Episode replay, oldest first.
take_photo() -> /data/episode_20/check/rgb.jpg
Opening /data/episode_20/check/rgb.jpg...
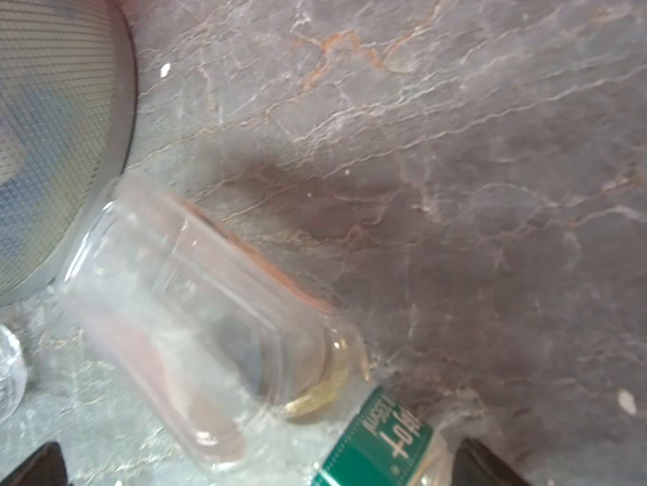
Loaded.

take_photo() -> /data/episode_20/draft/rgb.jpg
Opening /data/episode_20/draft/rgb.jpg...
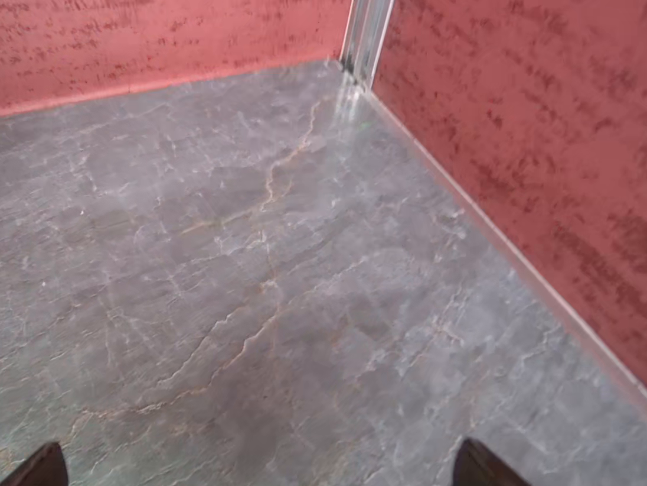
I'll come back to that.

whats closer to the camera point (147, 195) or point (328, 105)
point (147, 195)
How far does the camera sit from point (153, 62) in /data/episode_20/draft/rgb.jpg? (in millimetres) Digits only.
398
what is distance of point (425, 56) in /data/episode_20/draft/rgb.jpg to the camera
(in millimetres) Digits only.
442
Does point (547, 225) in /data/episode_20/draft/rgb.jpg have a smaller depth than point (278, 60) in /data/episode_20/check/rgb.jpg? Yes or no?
no
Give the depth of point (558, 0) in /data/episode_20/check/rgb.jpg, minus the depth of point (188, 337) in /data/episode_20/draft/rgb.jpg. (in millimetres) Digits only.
-80
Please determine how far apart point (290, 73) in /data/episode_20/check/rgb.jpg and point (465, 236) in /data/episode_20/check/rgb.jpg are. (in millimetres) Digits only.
103
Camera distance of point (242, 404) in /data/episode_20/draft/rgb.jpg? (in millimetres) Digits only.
225
